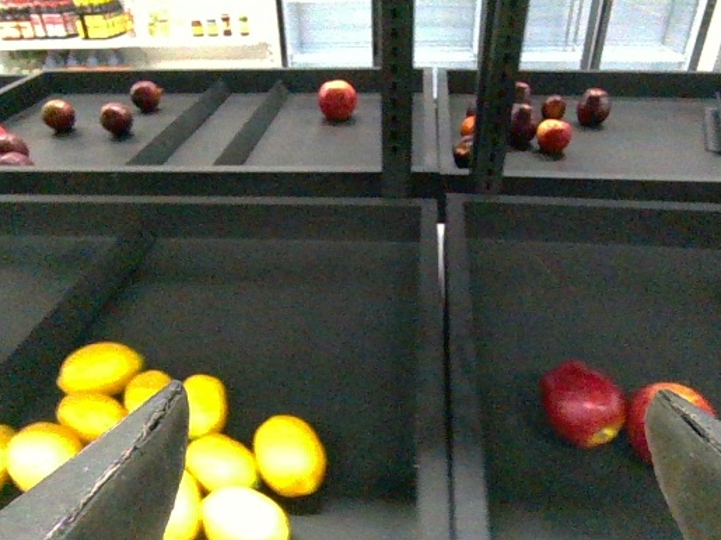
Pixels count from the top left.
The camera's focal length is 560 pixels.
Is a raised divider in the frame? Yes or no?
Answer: yes
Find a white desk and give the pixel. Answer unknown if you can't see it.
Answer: unknown
